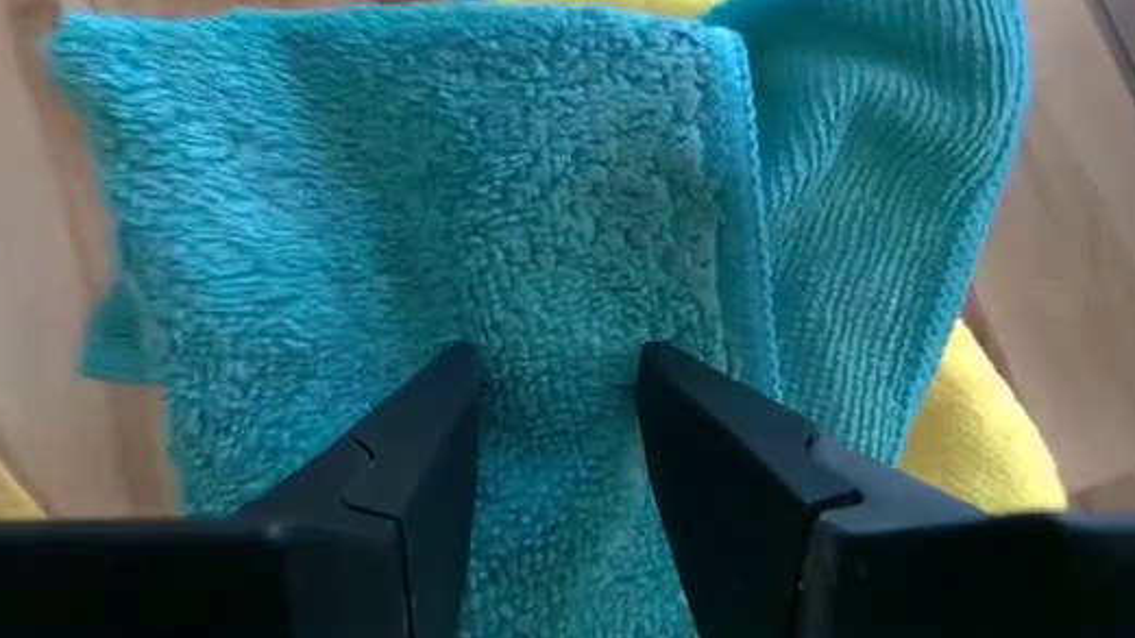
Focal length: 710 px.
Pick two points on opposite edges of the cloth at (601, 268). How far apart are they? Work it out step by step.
Physical span ≈ 14.2 cm
Edge pixels: (116, 268), (972, 268)
Span in the image = 972 - 116 = 856 px
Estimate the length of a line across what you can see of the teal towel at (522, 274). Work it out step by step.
Physical span ≈ 15.5 cm
Edge pixels: (105, 296), (977, 252)
Span in the image = sqrt((977 - 105)^2 + (296 - 252)^2) = 873 px
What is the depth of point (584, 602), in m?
0.107
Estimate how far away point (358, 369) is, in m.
0.111
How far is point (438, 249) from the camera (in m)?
0.111
